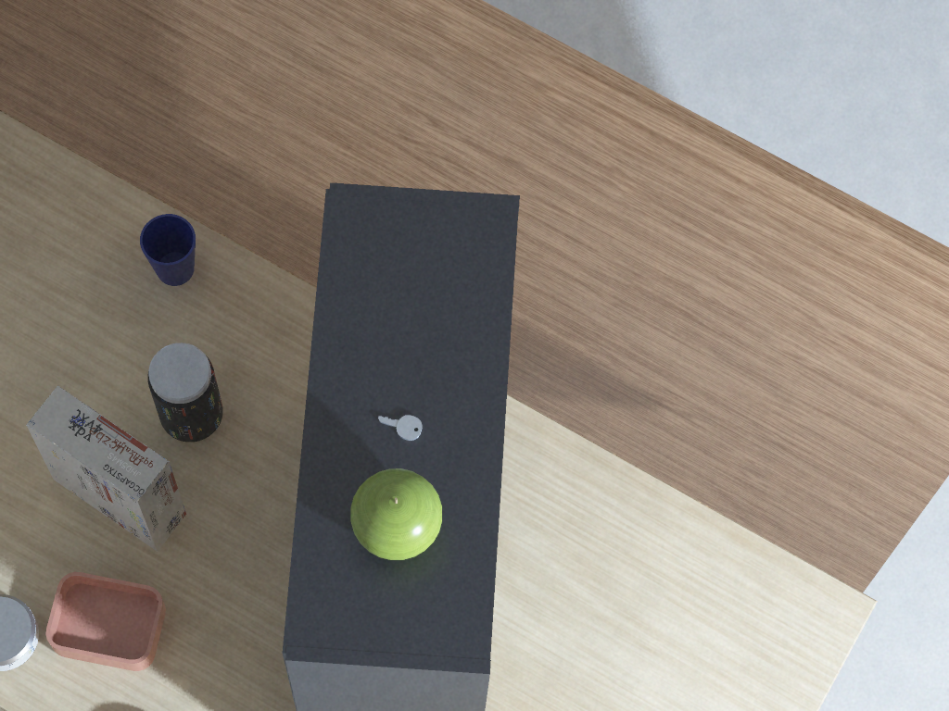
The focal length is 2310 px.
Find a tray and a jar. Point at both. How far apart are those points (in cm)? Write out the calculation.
Tray: pixel (106, 621), depth ≈ 269.9 cm
Jar: pixel (185, 392), depth ≈ 264.2 cm
Difference across the image ≈ 28.7 cm
Depth difference = 269.9 − 264.2 = 5.7 cm
Straight-line distance = √(difference across the image² + depth difference²) = √(28.7² + 5.7²) = 29.3 cm
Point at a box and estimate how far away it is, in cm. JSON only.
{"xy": [107, 467], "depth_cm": 254.8}
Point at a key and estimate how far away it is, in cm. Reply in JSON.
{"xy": [404, 426], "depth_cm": 211.8}
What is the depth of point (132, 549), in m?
2.733
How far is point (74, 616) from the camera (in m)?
2.700
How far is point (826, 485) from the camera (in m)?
3.193
